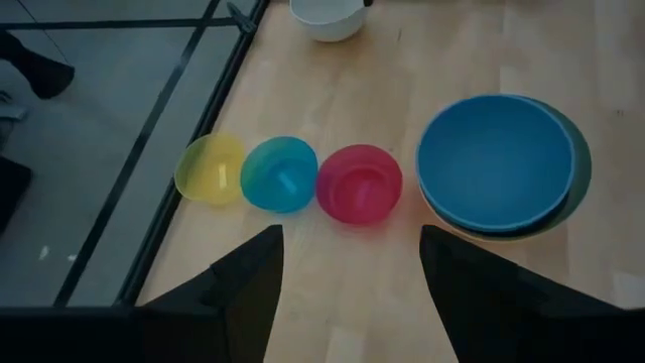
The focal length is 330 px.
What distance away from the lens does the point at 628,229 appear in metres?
0.385

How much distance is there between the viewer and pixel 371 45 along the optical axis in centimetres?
60.1

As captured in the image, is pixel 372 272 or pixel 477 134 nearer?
pixel 477 134

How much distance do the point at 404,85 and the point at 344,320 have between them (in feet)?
1.249

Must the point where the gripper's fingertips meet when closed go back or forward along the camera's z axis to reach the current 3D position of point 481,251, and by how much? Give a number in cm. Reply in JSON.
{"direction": "back", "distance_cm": 2.4}

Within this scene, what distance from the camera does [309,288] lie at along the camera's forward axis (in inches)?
17.31

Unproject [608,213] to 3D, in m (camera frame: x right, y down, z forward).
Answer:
(0.349, 0.035, 0.397)

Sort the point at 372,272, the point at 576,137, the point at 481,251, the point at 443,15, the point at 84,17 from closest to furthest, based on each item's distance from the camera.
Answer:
the point at 481,251 < the point at 576,137 < the point at 372,272 < the point at 443,15 < the point at 84,17

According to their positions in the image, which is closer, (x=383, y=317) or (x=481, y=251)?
(x=481, y=251)

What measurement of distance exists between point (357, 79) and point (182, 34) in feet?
5.929

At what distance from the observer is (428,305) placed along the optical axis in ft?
1.311

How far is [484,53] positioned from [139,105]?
180.0 centimetres

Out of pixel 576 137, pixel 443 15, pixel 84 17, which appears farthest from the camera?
pixel 84 17

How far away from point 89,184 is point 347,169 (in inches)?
65.16

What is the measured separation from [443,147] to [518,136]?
0.262ft

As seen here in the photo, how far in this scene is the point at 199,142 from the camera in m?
0.540

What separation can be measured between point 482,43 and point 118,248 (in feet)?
5.045

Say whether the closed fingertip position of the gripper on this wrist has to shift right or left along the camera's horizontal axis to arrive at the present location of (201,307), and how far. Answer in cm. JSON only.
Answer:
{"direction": "left", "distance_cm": 3.2}

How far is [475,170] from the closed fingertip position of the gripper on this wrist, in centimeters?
31.4

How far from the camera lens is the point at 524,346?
60 mm

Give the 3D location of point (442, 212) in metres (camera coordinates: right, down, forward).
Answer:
(0.130, 0.030, 0.360)

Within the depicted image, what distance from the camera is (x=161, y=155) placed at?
1.585 metres

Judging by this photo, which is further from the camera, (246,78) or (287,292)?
(246,78)

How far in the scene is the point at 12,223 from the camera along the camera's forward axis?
1.614 m

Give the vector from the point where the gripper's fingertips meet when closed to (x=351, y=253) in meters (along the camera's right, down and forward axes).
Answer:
(0.026, 0.075, 0.339)

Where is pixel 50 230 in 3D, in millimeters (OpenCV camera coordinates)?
(-1309, 218, 1540)

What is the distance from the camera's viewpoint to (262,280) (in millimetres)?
80
